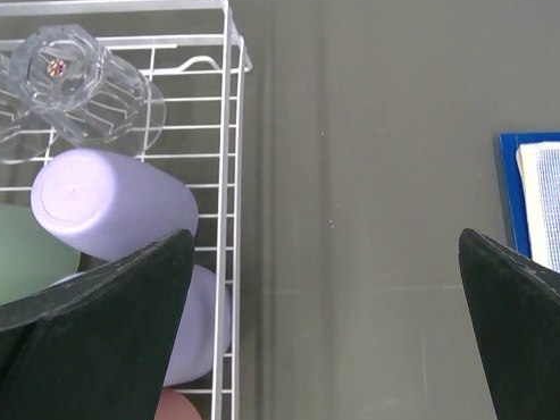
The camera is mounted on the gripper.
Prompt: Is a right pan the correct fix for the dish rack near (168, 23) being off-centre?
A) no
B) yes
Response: A

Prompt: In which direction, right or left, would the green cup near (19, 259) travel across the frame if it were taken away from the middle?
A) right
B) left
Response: B

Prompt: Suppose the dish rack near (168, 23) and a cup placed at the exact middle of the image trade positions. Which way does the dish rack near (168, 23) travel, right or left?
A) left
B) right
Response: B

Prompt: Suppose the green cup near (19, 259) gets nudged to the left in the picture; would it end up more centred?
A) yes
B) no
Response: B

